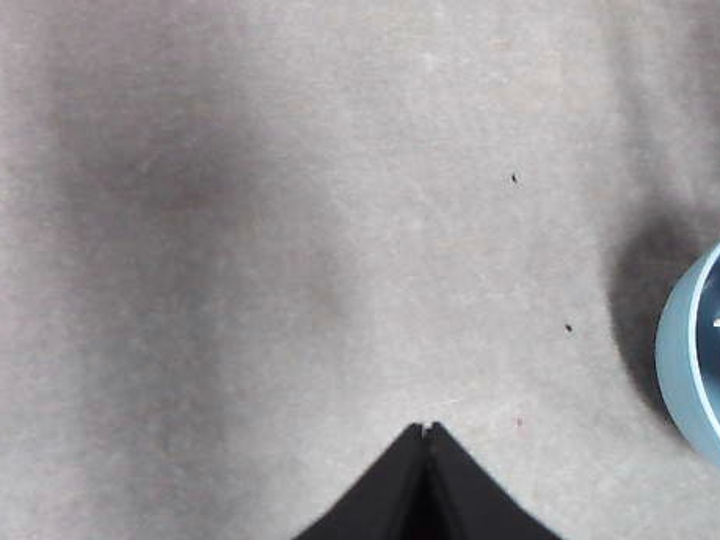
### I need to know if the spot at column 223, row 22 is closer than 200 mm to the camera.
no

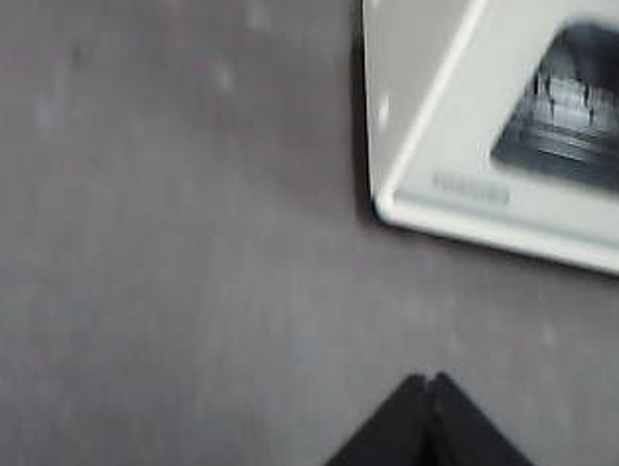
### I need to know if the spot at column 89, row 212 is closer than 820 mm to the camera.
yes

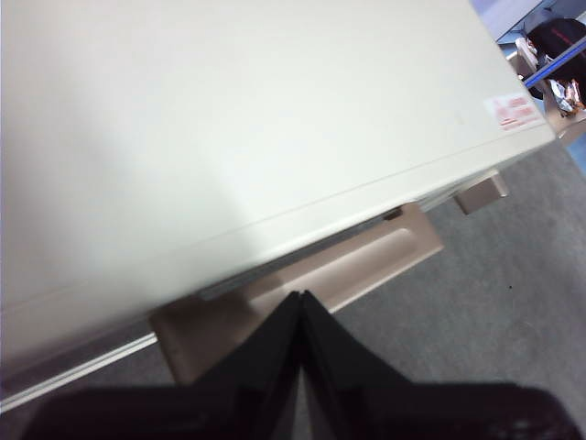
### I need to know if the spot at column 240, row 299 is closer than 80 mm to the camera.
no

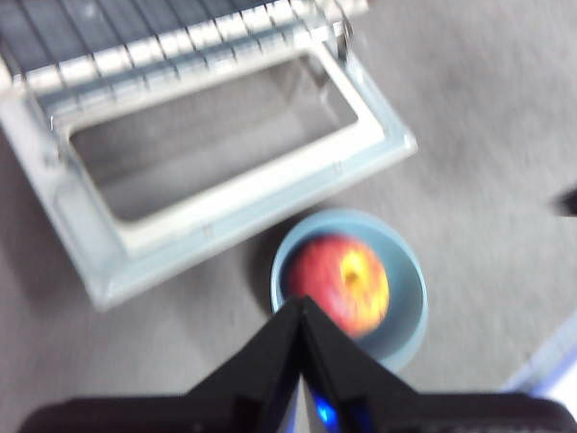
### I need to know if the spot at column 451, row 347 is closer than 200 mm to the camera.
no

